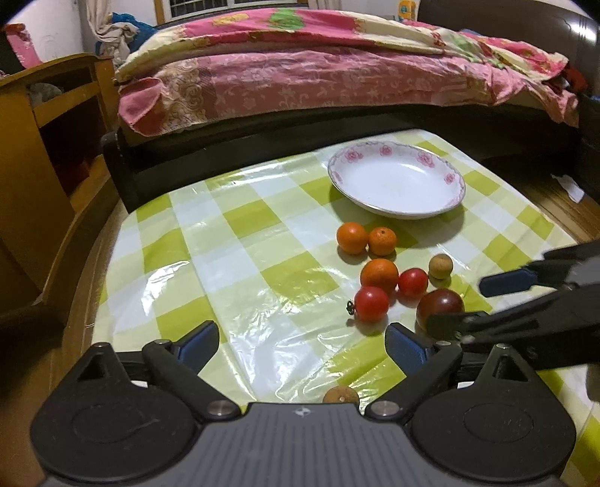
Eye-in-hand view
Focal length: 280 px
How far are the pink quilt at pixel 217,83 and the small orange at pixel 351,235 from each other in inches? about 11.7 inches
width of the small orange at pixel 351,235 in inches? about 1.3 inches
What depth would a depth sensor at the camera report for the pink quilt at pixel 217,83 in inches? about 13.2 inches
